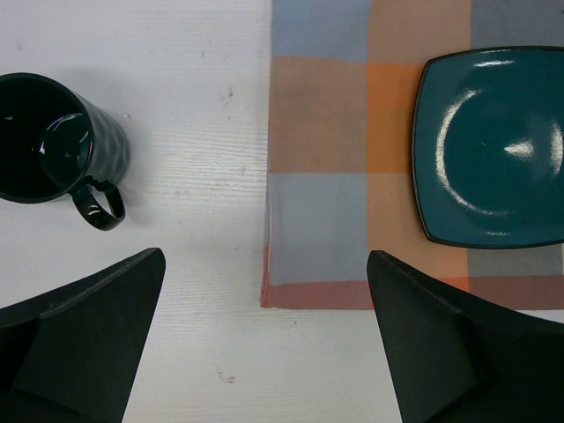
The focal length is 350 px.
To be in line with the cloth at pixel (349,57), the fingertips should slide 0.071 metres to the right.
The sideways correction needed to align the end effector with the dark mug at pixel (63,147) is 0.189 metres to the left.
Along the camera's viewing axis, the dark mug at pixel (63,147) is 0.307 metres out.
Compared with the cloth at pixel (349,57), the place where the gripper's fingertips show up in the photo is lower.
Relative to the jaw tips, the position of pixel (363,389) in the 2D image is lower.
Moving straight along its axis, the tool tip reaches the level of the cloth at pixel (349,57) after 0.242 metres.
